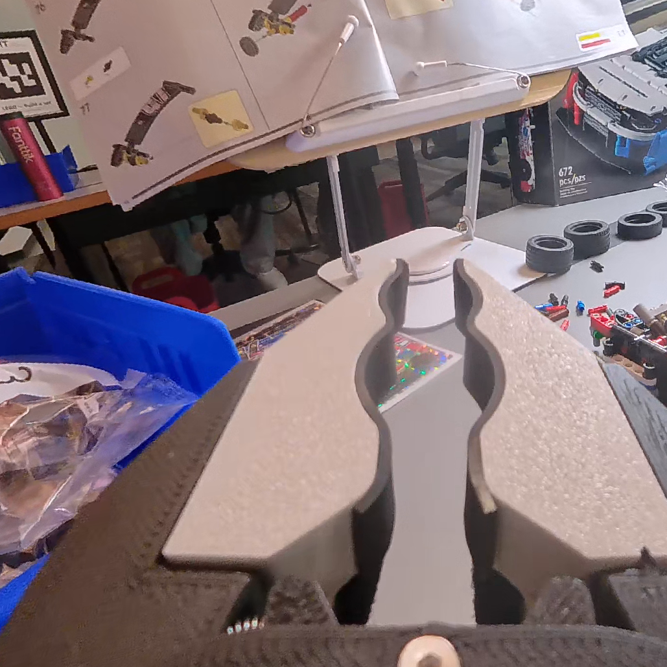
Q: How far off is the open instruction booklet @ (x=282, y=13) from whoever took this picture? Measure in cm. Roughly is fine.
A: Approximately 40 centimetres.
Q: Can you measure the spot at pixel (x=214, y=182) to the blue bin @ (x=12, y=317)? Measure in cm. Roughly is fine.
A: Approximately 131 centimetres.
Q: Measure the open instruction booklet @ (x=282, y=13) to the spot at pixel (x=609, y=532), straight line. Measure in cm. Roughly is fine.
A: Approximately 43 centimetres.
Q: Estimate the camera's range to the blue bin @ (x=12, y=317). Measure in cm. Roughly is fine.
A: Approximately 47 centimetres.
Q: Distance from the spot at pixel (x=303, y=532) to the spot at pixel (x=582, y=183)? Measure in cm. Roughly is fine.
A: Approximately 64 centimetres.
